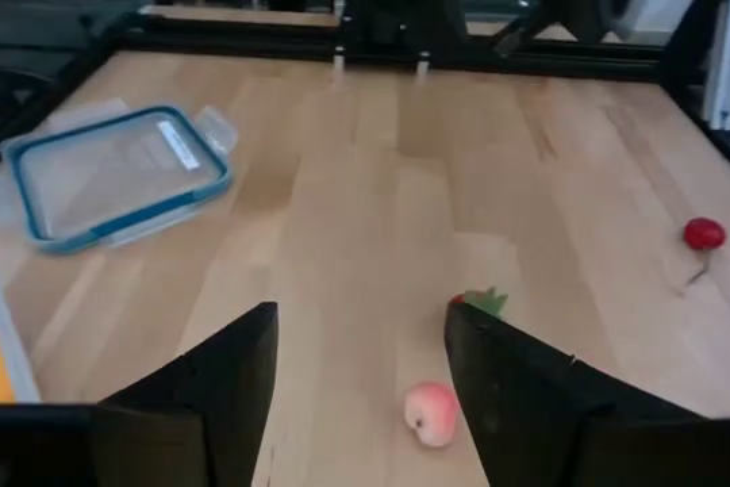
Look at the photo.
Prompt: If a background remover erased everything farther away than the nearer of the small pink fruit at (431, 406) and the blue-rimmed lid, would the small pink fruit at (431, 406) survive?
Response: Yes

Prompt: Which way could the blue-rimmed lid slide in the image and risk hitting the small pink fruit at (431, 406), right or left?
Response: Right

Prompt: Viewing this photo on a small screen that starts at the top and scrolls down, which of the red cherry at (706, 236) or the small pink fruit at (431, 406) comes into view last?
Response: The small pink fruit

Prompt: If a robot used the blue-rimmed lid's position as its estimate of where the red cherry at (706, 236) is, which way would that estimate be off in the image, left or right?
Response: Left

Prompt: In a depth map from this camera where larger values mean farther, would the small pink fruit at (431, 406) have a larger value than the blue-rimmed lid?
Response: No

Prompt: Would a coin placed midway between the red cherry at (706, 236) and the small pink fruit at (431, 406) be on the right of the small pink fruit at (431, 406) in the photo?
Response: Yes

